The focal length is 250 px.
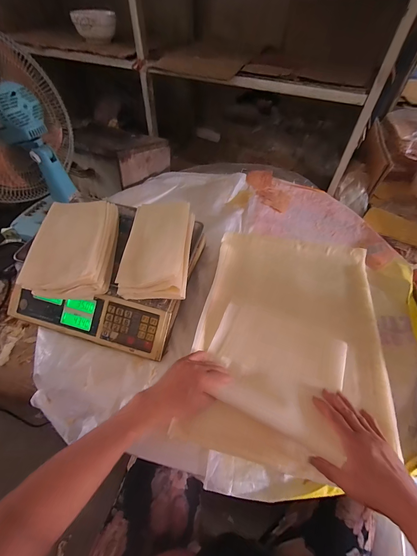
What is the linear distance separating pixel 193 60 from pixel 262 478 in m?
1.14

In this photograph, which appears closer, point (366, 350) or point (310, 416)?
point (310, 416)

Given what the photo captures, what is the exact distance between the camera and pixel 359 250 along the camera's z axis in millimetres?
610

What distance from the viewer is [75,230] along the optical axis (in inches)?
19.64

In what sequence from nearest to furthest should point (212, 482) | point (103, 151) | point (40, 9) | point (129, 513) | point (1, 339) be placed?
point (212, 482) → point (129, 513) → point (1, 339) → point (103, 151) → point (40, 9)

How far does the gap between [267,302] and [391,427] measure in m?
0.28

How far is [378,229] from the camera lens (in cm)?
80.9

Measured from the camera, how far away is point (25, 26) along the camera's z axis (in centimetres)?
119.0

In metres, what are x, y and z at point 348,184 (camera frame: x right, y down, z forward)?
(0.475, -0.317, 0.843)

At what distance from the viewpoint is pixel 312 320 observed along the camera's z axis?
0.50 m

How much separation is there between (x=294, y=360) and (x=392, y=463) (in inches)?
7.04

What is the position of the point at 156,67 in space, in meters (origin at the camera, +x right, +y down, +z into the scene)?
(-0.167, -0.683, 0.808)

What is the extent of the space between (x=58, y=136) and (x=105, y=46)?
18.74 inches

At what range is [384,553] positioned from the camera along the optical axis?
1.692ft

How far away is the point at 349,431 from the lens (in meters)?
0.35

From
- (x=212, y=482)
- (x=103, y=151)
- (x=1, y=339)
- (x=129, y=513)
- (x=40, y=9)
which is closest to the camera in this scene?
(x=212, y=482)

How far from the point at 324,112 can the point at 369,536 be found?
1300 mm

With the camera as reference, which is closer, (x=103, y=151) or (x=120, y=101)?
(x=103, y=151)

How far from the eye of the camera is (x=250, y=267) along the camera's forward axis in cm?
60.3

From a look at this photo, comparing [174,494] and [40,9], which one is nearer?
[174,494]

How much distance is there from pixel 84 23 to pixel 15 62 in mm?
393

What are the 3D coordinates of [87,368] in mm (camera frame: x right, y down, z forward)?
(-224, 169, 464)

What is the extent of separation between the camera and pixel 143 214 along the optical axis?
1.820 ft
